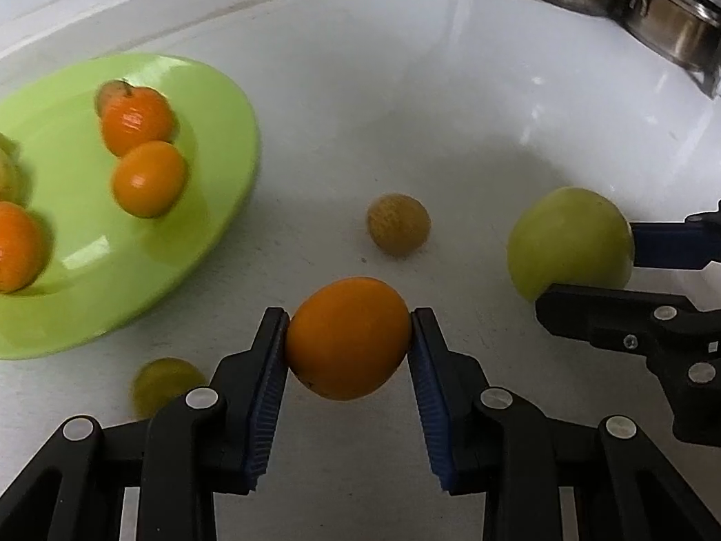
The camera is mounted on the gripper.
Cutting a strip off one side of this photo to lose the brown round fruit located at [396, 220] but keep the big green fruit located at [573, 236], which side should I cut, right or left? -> left
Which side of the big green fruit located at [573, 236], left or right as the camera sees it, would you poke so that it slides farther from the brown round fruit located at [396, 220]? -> left
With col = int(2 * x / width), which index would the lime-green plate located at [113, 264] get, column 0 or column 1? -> column 0
